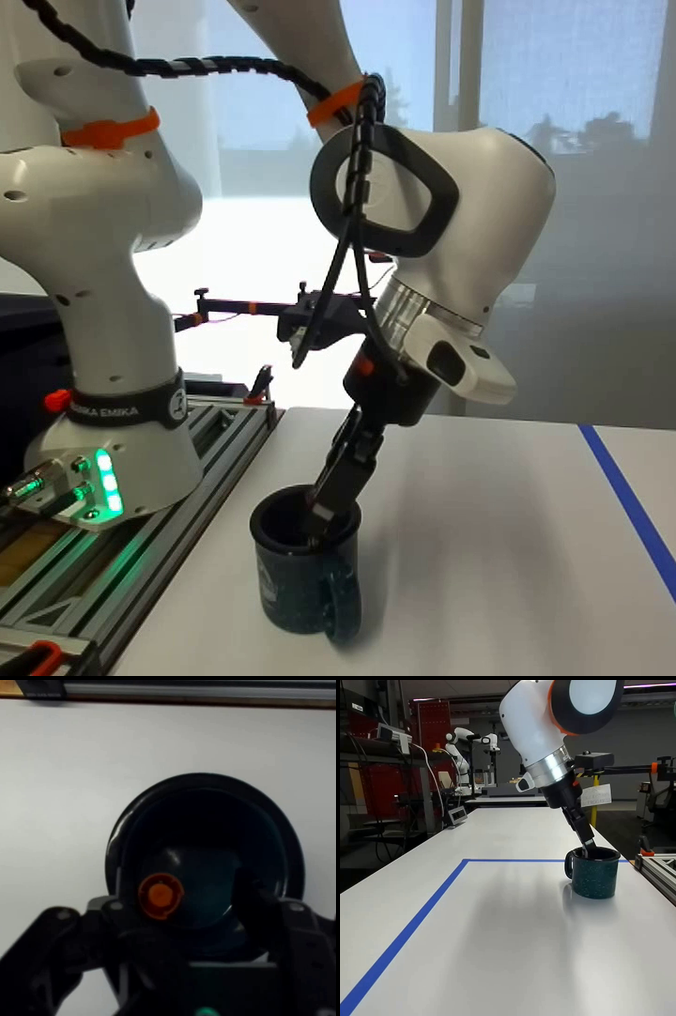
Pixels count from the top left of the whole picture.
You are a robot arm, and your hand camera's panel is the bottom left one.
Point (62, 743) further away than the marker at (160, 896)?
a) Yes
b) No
a) Yes
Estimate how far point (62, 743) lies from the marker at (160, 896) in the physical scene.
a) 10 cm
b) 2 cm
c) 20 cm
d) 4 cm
c) 20 cm
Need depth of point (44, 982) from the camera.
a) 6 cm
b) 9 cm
b) 9 cm
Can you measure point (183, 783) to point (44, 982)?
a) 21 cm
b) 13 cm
b) 13 cm
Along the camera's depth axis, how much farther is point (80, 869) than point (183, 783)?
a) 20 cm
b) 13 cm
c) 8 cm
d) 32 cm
c) 8 cm
